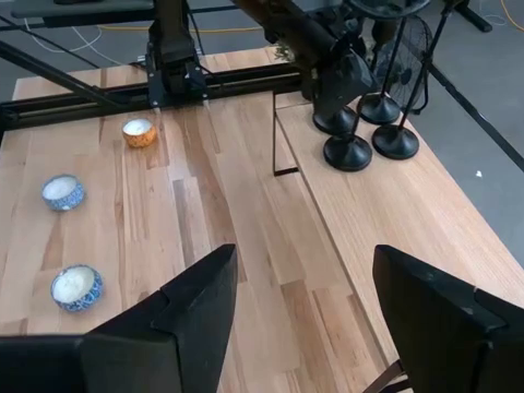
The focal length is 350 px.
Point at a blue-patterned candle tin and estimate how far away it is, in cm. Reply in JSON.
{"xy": [73, 306], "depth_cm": 47.7}
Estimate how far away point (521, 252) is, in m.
1.57
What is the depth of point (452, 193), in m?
0.47
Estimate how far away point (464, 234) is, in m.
0.43
